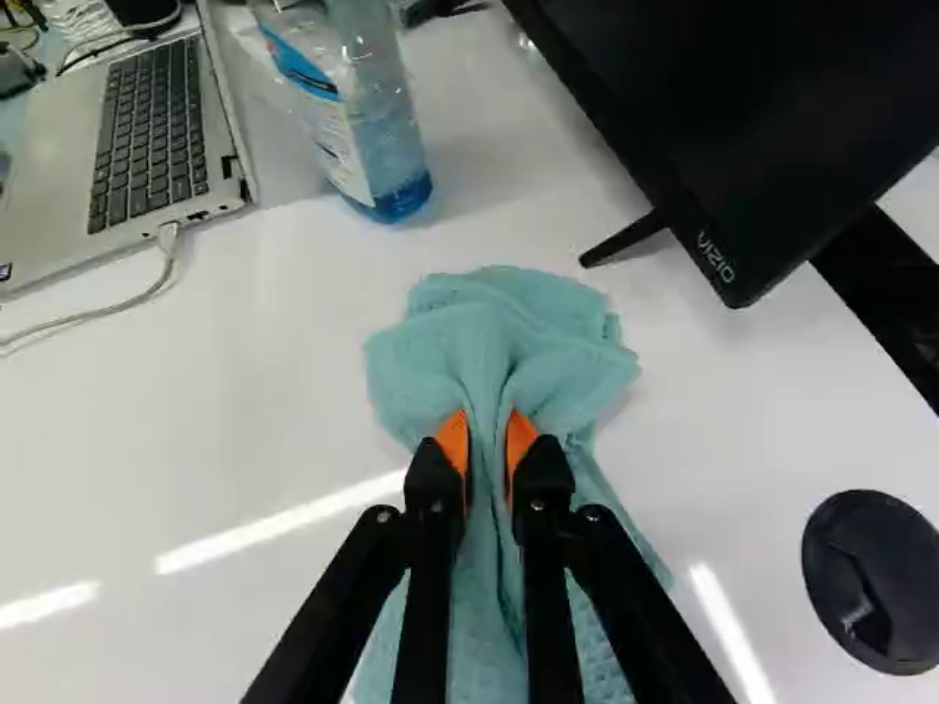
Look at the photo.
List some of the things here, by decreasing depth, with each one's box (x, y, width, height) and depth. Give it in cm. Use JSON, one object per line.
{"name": "white usb cable", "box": [0, 221, 179, 134], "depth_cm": 26.5}
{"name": "clear plastic bottle", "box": [251, 0, 182, 223], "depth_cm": 19.8}
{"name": "black vizio monitor", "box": [505, 0, 434, 307], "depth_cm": 15.0}

